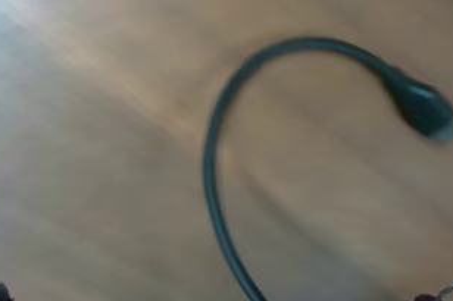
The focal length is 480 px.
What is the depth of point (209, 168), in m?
0.239
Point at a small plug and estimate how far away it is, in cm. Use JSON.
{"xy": [427, 110], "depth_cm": 26.4}
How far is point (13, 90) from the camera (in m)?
0.216
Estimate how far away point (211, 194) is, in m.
0.240
